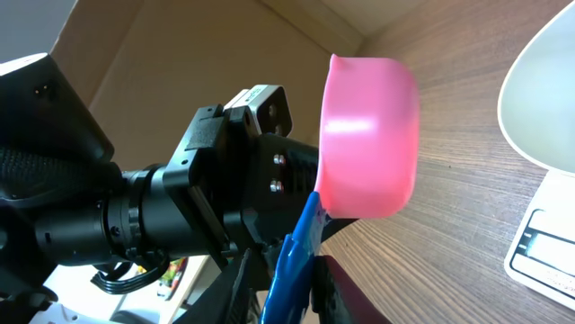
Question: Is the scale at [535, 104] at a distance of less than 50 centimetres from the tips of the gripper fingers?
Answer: yes

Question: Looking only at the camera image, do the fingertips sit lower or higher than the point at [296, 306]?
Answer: higher

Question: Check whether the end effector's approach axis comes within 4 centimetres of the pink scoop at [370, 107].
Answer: no

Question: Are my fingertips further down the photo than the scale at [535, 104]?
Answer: yes

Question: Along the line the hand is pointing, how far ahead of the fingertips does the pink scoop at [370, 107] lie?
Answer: approx. 3 centimetres

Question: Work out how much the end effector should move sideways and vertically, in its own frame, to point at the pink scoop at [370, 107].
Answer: 3 centimetres to the right / 4 centimetres up

